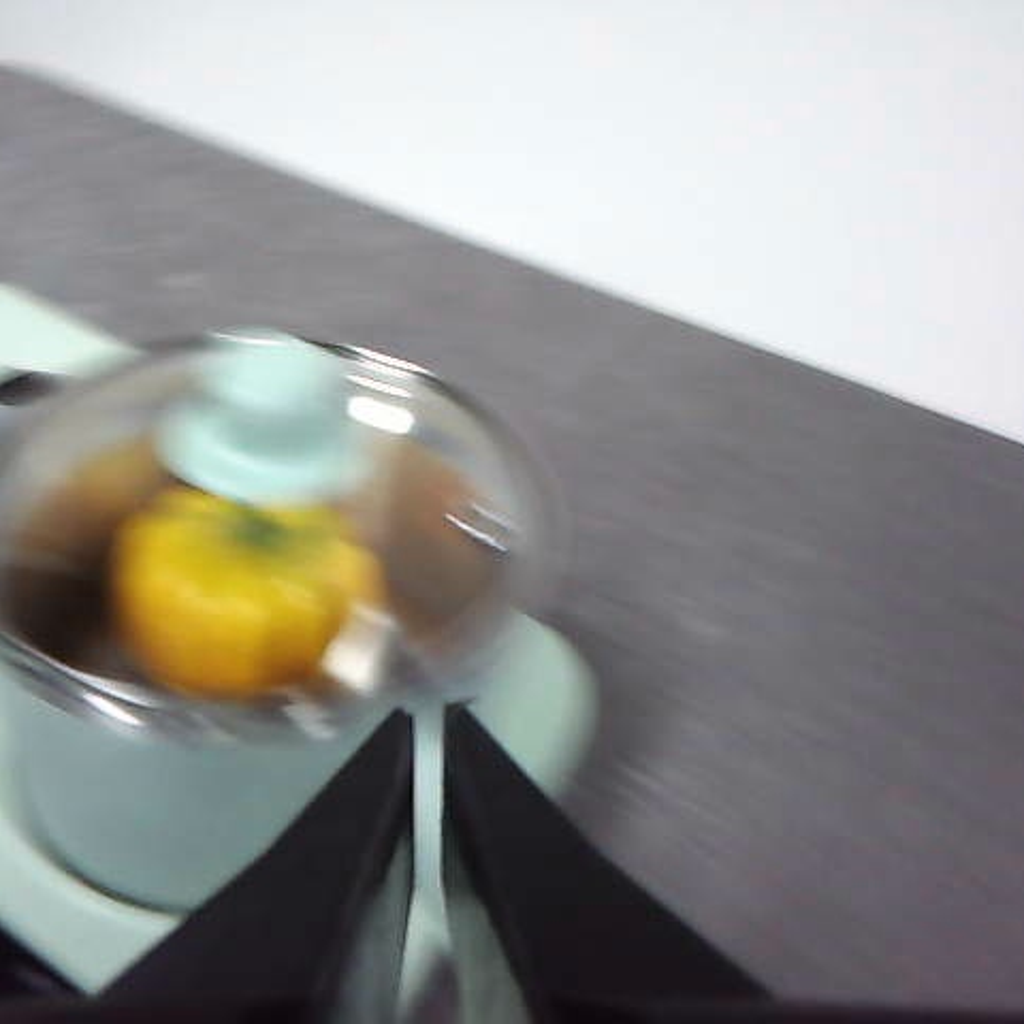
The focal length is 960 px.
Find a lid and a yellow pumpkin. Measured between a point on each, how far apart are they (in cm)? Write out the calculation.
Lid: at (252, 528), depth ≈ 30.6 cm
Yellow pumpkin: at (233, 596), depth ≈ 28.9 cm
Offset in the image plane ≈ 2.0 cm
Depth offset = 30.6 − 28.9 = 1.7 cm
Distance = √(offset in the image plane² + depth offset²) = √(2.0² + 1.7²) = 2.6 cm
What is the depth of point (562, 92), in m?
0.660
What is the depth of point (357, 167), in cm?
78.4
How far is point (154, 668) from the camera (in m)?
0.297
